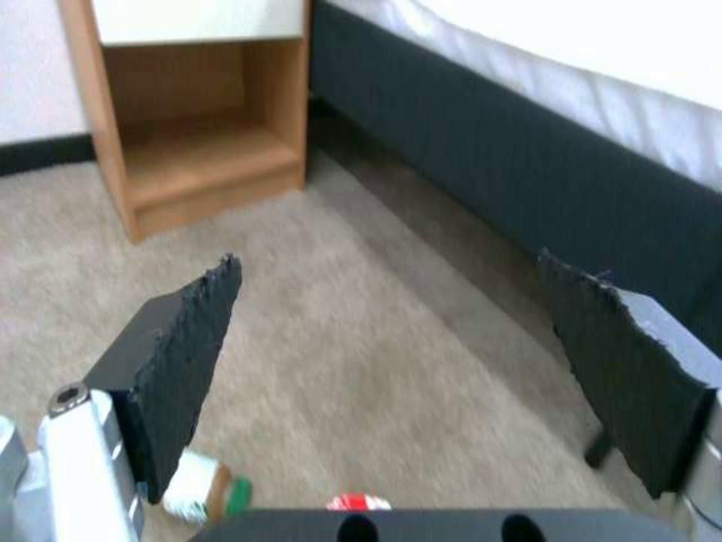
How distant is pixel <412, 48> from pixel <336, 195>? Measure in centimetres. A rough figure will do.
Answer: 38 cm
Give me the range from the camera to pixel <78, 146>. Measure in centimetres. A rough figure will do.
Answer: 84 cm
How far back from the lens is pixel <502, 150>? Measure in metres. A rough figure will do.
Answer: 0.52 m
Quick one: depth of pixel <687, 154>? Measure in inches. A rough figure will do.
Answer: 15 in
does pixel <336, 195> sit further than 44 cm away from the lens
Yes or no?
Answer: yes
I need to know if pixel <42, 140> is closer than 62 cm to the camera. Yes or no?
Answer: no
